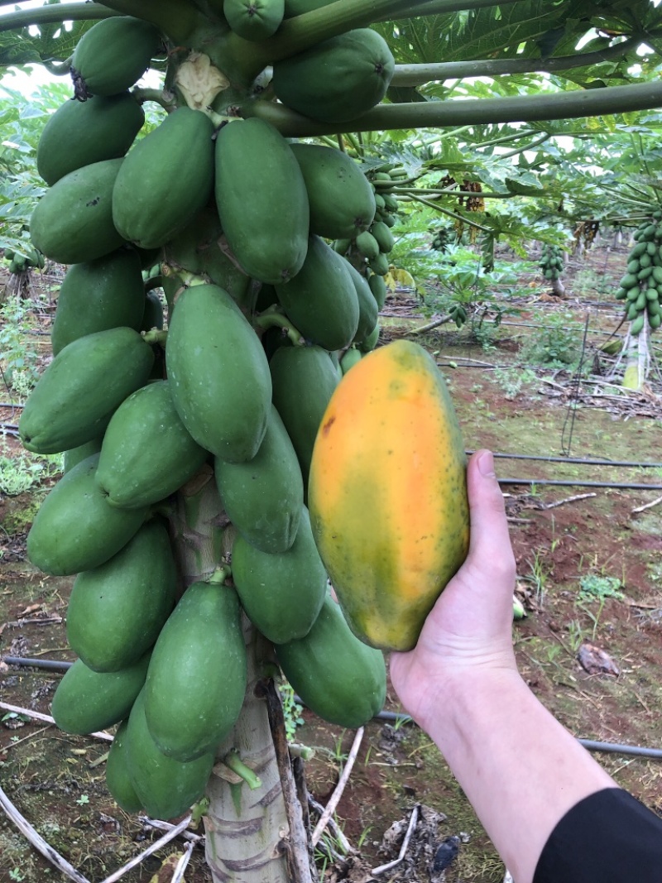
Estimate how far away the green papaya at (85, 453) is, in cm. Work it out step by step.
Endpoints: (63, 464), (102, 438)
True size ~ 8.4 cm
Size in pixels = sqrt((102 - 63)**2 + (464 - 438)**2) = 47 px
Focal length ~ 690 px
Depth = focal length * true size / size in pixels = 690 * 8.4 / 47 = 123.3 cm
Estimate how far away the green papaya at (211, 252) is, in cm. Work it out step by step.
Endpoints: (212, 209), (169, 305)
True size ~ 16.8 cm
Size in pixels = sqrt((212 - 169)**2 + (305 - 209)**2) = 105 px
Depth = focal length * true size / size in pixels = 690 * 16.8 / 105 = 110.4 cm
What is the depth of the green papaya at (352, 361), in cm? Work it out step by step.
Endpoints: (341, 371), (361, 352)
True size ~ 11.8 cm
Size in pixels = sqrt((361 - 341)**2 + (371 - 352)**2) = 28 px
Depth = focal length * true size / size in pixels = 690 * 11.8 / 28 = 290.8 cm
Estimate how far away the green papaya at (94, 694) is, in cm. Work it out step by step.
Endpoints: (54, 693), (139, 693)
True size ~ 15.1 cm
Size in pixels = 139 - 54 = 85 px
Depth = focal length * true size / size in pixels = 690 * 15.1 / 85 = 122.6 cm
